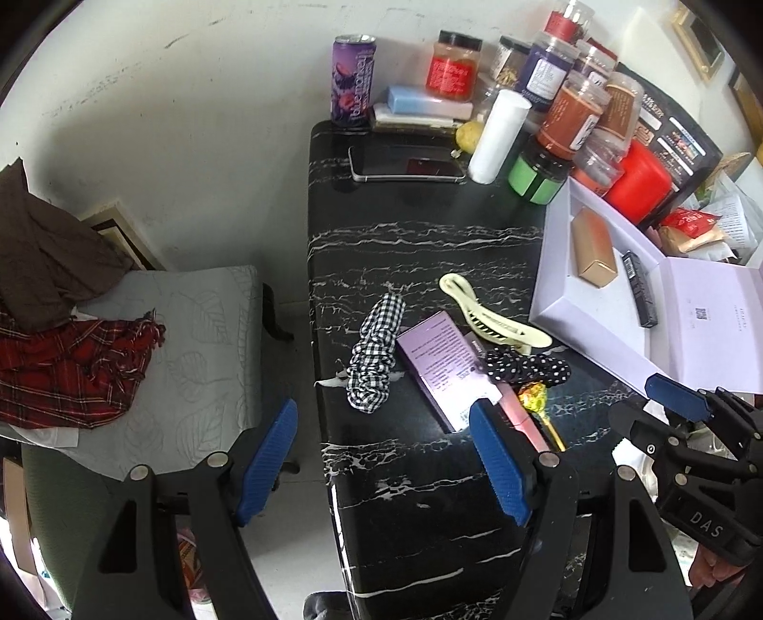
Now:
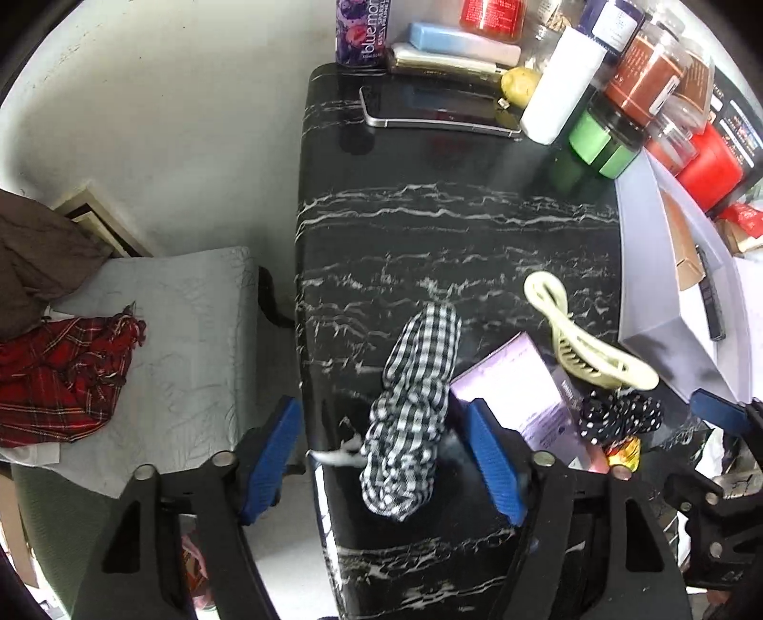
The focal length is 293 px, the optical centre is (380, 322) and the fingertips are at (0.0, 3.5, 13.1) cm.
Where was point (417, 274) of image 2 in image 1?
[381, 279]
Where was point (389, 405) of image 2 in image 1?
[362, 344]
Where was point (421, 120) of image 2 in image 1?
[391, 175]
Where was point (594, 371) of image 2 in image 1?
[501, 336]
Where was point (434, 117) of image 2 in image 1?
[402, 170]
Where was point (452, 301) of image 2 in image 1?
[402, 294]
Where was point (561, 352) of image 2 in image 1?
[473, 324]
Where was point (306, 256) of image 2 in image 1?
[315, 269]
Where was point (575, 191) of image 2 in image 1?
[513, 217]
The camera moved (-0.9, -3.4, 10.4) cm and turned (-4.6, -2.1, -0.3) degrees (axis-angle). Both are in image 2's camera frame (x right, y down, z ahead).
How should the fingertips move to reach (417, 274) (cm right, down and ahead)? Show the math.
In image 1: (381, 279)
Lens distortion: small
Without the rotation = (381, 279) rotated by (4.6, 2.1, 0.3) degrees = (392, 255)
Shift in x = 392 - 417 = -25 px
Pixels from centre = 392 - 380 = 12 px
Depth = (focal length * move right - pixels from centre * move ahead) / shift = (293 * (-0.9) - 12 * 10.4) / (-25) = (-263.7 - 124.8) / (-25) = -388.5 / (-25) = 15.5 cm
Right of the camera = (x - centre x) * depth / focal length = (417 - 380) * 15.5 / 293 = 2.0 cm
Down from the camera = (y - centre y) * depth / focal length = (274 - 322) * 15.5 / 293 = -2.5 cm
From the fingertips = (right, down, depth) - fingertips = (2.0, -2.5, 15.5) - (0.0, 3.5, 13.1) = (2.0, -6.0, 2.4) cm
Is that point where the fingertips would close? no
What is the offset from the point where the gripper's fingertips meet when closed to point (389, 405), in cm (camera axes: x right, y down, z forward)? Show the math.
In image 1: (362, 344)
Lens distortion: small
Without the rotation = (362, 344) rotated by (4.6, 2.1, 0.3) degrees = (373, 320)
Shift in y = 320 - 405 = -85 px
Pixels from centre = 320 - 322 = -2 px
Depth = (focal length * move down - pixels from centre * move ahead) / shift = (293 * (-3.4) - (-2) * 10.4) / (-85) = (-996.2 - (-20.8)) / (-85) = -975.4 / (-85) = 11.5 cm
Right of the camera = (x - centre x) * depth / focal length = (389 - 380) * 11.5 / 293 = 0.4 cm
Down from the camera = (y - centre y) * depth / focal length = (405 - 322) * 11.5 / 293 = 3.3 cm
From the fingertips = (right, down, depth) - fingertips = (0.4, 3.3, 11.5) - (0.0, 3.5, 13.1) = (0.4, -0.2, -1.6) cm
Is that point where the fingertips would close? yes
